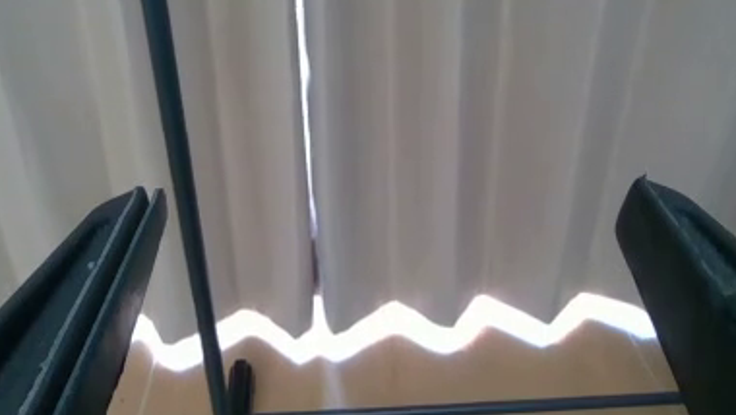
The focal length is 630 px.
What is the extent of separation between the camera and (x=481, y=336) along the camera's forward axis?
43.79 inches

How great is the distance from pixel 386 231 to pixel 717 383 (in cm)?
87.5

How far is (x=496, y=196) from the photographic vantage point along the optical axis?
3.281 feet

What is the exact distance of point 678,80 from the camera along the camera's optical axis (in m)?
0.896

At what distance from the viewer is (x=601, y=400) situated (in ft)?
3.203

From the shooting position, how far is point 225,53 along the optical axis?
2.861 ft

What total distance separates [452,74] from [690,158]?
0.388m

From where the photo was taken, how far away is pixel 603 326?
113.3 centimetres

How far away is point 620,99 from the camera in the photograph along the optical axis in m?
0.906

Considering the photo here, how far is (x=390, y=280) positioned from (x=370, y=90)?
34.4cm

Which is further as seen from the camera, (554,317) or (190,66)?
(554,317)

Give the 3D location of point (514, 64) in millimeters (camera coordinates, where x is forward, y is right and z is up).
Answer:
(884, 198, 195)

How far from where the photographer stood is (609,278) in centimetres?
109.6

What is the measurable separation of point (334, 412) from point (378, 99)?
0.475m

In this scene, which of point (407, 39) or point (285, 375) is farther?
point (285, 375)

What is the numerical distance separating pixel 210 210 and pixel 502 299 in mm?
521

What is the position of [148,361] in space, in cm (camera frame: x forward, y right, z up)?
(108.9, -38.6, -26.9)

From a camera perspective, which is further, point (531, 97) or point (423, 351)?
point (423, 351)

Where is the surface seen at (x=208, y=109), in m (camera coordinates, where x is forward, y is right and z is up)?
(0.907, -0.230, 0.140)

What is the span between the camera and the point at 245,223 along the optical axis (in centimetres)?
101.7

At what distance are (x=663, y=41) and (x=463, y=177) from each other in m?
0.319
